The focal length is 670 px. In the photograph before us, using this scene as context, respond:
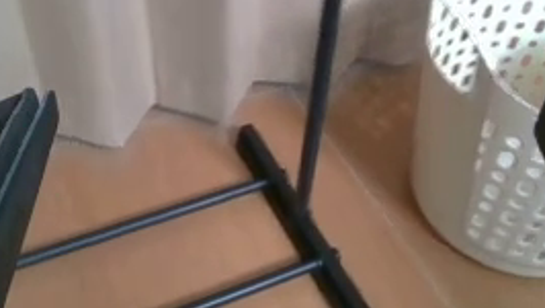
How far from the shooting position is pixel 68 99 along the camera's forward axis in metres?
1.028

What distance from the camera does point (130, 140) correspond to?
1.173 m

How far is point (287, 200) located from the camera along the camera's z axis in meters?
1.054

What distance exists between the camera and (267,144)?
3.879ft

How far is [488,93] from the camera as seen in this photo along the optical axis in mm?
798

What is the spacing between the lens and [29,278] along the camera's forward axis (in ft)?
3.152

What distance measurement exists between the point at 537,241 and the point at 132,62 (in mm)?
651

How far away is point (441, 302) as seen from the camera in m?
0.979

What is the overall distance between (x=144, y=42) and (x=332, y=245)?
0.439 meters

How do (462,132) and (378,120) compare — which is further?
(378,120)

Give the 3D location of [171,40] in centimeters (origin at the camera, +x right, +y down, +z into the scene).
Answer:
(-16.5, -18.5, 107.2)

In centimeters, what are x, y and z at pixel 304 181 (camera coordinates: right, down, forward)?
(4.6, 4.0, 98.3)

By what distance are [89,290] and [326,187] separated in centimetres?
41.8

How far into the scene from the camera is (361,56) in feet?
4.221

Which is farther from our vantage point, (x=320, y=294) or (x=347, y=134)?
(x=347, y=134)

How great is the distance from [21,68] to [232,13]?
1.077ft

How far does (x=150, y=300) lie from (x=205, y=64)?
1.277 ft

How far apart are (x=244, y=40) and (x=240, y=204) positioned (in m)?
0.274

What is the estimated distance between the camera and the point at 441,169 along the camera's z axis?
965 mm

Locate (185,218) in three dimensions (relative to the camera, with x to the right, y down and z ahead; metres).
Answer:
(-0.139, 0.102, 1.061)
